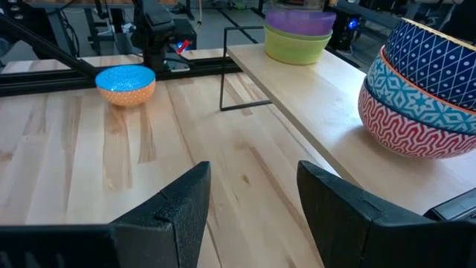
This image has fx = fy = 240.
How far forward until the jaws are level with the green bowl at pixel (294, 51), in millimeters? 320 mm.
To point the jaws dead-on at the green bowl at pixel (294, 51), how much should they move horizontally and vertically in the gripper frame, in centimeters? Right 8.3 cm; up 4.2 cm.
